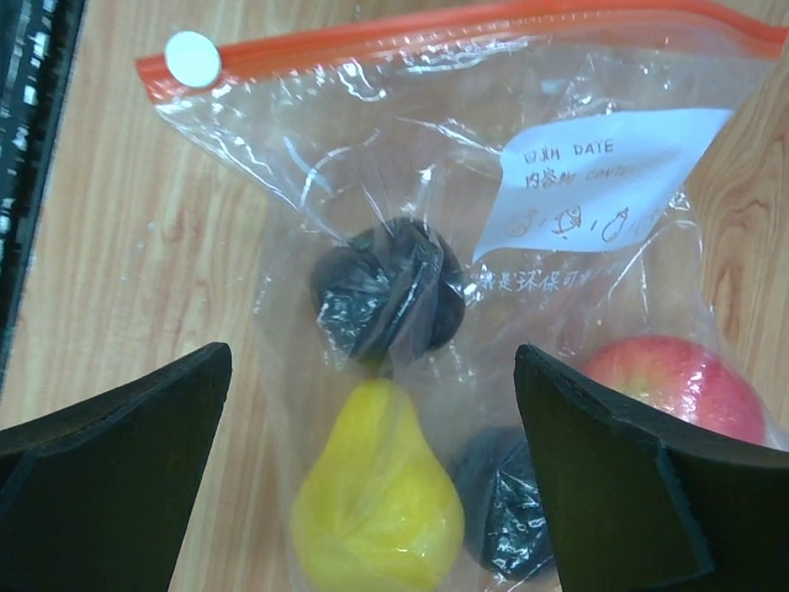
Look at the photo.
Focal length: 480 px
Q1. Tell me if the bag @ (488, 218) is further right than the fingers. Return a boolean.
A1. True

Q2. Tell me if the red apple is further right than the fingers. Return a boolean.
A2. True

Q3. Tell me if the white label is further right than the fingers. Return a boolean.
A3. True

